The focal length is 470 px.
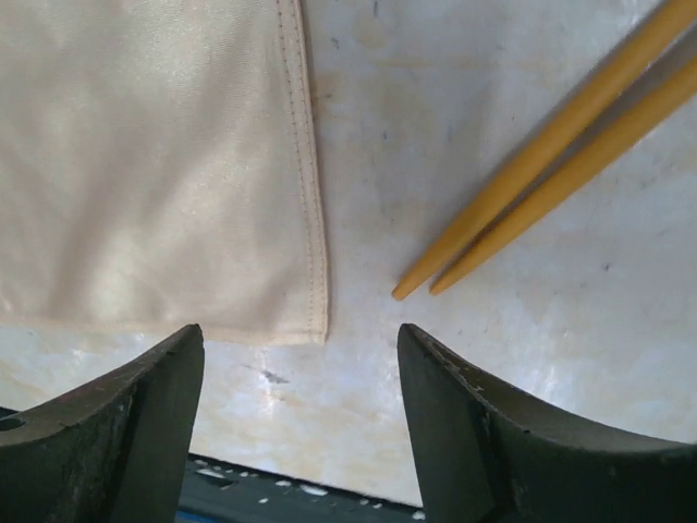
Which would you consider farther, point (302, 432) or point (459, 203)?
point (302, 432)

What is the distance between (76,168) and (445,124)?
14.2 centimetres

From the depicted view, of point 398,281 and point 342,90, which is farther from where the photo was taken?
point 398,281

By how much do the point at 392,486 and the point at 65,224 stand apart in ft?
0.667

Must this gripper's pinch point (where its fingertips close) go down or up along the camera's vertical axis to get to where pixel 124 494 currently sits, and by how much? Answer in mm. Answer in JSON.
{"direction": "down", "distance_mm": 20}

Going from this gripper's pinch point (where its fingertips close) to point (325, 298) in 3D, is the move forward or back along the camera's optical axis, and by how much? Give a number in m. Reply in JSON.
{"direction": "forward", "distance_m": 0.038}

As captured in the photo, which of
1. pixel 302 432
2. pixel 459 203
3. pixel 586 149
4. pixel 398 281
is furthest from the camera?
pixel 302 432

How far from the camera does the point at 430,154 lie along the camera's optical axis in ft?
0.482

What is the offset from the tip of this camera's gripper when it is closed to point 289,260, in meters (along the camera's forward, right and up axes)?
(0.033, -0.008, 0.022)

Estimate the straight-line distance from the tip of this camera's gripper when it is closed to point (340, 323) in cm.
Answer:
4.5

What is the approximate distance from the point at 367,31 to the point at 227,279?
10.9 centimetres

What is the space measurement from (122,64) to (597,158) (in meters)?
0.150

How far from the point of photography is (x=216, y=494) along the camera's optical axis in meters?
0.289

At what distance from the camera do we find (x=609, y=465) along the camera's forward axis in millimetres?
48

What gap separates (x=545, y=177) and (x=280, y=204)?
3.38 inches

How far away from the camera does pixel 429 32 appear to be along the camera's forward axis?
12.9cm

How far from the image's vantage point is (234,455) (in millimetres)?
265

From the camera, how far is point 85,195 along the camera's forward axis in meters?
0.186

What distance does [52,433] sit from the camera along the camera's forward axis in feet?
0.202

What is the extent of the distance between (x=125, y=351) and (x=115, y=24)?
0.518 ft

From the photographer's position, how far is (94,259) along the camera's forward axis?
0.205 meters

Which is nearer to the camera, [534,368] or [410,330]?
[410,330]

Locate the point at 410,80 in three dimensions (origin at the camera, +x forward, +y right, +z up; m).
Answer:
(0.137, 0.017, 0.052)

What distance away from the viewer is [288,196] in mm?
166

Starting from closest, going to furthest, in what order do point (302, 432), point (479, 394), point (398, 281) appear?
point (479, 394)
point (398, 281)
point (302, 432)

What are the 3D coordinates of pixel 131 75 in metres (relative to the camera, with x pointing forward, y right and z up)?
(0.154, -0.074, 0.063)

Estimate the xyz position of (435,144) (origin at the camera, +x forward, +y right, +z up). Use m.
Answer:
(0.145, 0.026, 0.035)
